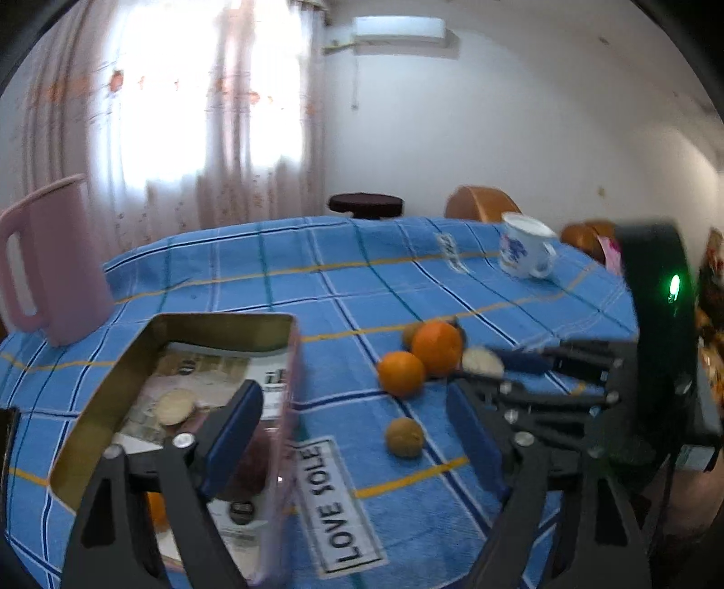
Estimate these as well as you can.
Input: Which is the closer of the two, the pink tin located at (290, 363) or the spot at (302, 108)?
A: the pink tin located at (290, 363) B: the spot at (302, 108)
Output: A: the pink tin located at (290, 363)
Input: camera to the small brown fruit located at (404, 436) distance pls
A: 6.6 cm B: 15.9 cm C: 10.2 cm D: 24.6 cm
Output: B: 15.9 cm
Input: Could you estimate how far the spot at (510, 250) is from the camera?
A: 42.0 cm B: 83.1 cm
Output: A: 42.0 cm
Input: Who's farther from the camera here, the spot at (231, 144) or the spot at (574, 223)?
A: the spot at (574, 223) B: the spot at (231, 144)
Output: A: the spot at (574, 223)
